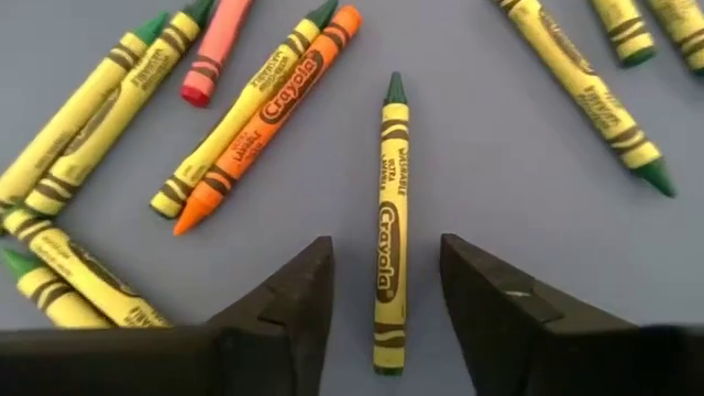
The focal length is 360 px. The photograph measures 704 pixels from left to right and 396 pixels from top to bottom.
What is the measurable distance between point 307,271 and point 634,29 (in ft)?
0.430

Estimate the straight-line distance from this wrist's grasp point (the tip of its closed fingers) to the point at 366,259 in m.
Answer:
0.006

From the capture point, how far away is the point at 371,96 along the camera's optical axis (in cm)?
12.1

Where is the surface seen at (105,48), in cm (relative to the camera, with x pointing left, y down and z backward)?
(8.7, -5.2, -12.5)

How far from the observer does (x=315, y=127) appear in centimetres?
11.9

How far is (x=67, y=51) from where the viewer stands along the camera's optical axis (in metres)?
0.125

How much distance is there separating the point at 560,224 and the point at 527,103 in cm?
4.1

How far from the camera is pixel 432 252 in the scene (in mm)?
111

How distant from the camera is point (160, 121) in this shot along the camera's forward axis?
0.393 feet

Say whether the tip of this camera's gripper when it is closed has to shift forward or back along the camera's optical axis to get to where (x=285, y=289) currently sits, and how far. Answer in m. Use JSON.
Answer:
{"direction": "back", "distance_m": 0.037}

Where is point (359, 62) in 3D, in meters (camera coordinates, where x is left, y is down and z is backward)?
(-0.003, -0.046, -0.123)

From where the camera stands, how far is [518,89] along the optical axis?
12.1 centimetres

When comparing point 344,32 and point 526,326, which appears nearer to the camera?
point 526,326

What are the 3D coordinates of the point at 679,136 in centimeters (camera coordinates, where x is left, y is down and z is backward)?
(-10.8, -2.0, -11.7)

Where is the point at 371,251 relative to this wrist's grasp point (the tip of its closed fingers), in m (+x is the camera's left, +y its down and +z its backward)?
(0.005, -0.002, -0.002)

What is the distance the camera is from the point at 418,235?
0.367 feet

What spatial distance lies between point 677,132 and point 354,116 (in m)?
0.106

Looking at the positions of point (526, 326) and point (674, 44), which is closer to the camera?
point (526, 326)

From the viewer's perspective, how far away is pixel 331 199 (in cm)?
11.4

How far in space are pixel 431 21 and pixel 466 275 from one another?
9.1 cm

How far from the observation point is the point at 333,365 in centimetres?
10.5

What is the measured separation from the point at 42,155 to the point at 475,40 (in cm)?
14.6

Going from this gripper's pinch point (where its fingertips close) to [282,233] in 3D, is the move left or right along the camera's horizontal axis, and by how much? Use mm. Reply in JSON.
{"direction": "left", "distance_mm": 32}

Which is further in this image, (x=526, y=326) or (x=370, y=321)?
(x=370, y=321)

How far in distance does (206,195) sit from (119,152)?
0.121 feet
